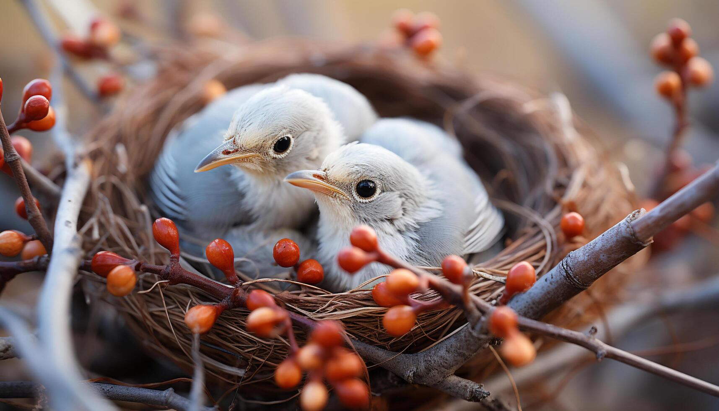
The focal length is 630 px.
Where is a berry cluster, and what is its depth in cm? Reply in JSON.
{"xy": [679, 61], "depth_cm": 17.1}
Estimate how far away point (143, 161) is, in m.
0.192
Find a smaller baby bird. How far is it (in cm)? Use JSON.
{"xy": [399, 198], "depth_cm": 15.5}
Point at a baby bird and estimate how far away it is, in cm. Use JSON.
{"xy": [255, 153], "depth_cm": 15.8}
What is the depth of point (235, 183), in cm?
17.4
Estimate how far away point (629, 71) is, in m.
0.245
